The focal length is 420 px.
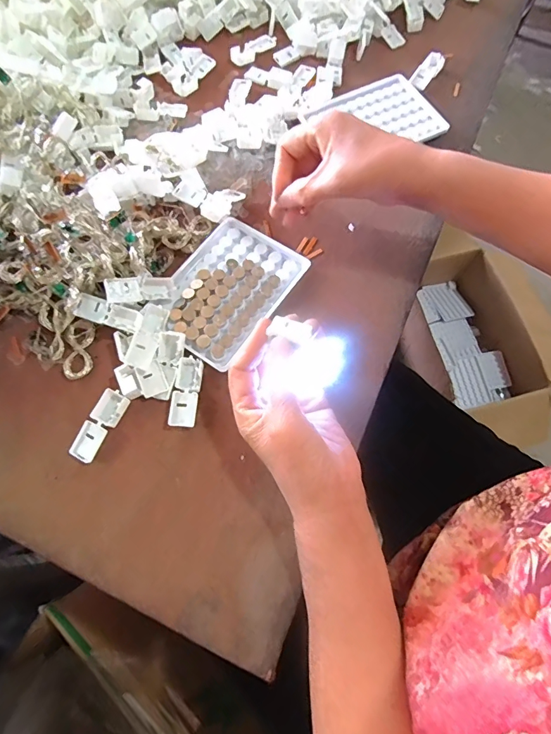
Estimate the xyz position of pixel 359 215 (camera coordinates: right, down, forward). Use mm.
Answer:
(80, -145, 396)

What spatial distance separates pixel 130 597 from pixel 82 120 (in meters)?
0.448

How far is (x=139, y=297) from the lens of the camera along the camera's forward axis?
1.141 ft

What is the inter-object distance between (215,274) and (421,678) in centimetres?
31.8

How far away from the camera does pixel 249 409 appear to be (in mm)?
284

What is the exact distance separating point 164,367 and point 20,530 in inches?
6.03

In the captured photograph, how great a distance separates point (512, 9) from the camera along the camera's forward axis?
0.512m

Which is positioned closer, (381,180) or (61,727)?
(381,180)

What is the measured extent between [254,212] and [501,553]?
1.132 ft

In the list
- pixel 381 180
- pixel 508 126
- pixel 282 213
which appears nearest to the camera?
pixel 381 180

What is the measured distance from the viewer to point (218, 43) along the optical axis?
501mm

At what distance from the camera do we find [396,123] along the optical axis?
43.6 cm

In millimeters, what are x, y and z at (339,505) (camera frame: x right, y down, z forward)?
(40, 87, 262)

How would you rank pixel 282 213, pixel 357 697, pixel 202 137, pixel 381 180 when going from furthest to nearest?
pixel 202 137 → pixel 282 213 → pixel 381 180 → pixel 357 697

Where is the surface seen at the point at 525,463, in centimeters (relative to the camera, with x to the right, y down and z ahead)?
(32.1, 12.4, 53.5)

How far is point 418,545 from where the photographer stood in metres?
0.404

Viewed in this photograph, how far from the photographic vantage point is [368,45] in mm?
494

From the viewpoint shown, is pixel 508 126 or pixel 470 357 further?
pixel 508 126

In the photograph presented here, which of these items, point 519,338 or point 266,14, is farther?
point 519,338

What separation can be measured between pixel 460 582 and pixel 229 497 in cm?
16.5

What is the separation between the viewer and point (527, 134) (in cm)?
143.3

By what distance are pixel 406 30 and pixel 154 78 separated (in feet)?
1.018

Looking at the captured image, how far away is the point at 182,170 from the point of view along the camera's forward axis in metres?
0.405
